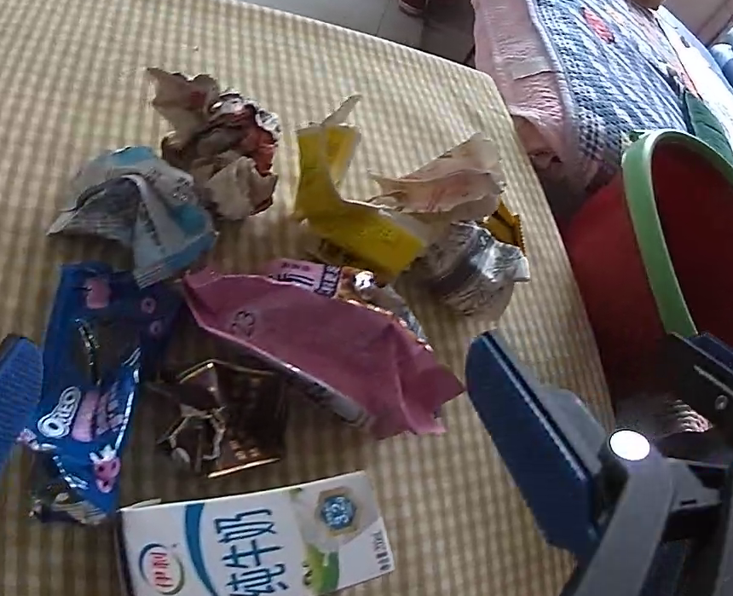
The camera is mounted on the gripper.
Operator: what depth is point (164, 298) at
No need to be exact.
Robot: 0.24 m
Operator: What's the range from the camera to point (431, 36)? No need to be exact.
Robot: 1.38 m
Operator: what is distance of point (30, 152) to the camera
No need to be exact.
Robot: 0.24 m
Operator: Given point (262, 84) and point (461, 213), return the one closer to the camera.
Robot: point (461, 213)
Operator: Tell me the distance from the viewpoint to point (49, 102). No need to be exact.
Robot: 0.26 m
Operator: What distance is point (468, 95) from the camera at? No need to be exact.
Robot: 0.49 m
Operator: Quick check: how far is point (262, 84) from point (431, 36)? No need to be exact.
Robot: 1.21 m
